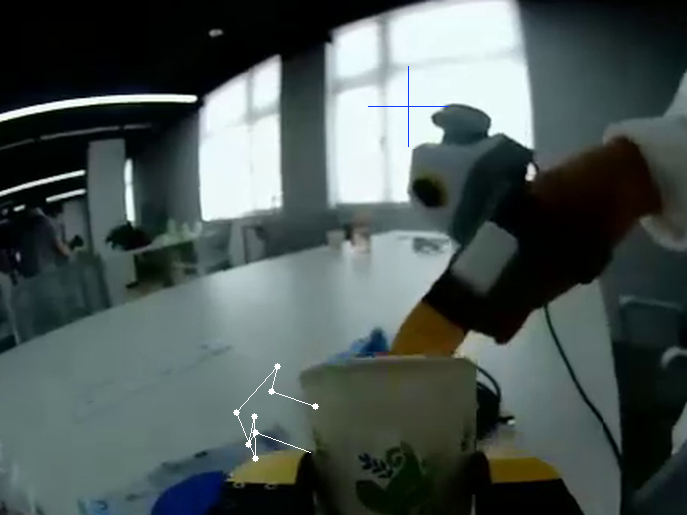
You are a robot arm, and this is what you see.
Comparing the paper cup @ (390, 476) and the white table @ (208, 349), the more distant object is the white table.
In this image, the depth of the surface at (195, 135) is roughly 4.139 meters.
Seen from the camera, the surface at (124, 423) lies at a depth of 0.313 meters.
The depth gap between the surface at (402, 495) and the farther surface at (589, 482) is 0.101 meters.
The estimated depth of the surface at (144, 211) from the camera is 5.230 meters.
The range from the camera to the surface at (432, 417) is 0.081 meters.
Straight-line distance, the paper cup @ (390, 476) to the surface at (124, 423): 0.398 meters.
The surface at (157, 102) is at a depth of 3.939 meters.
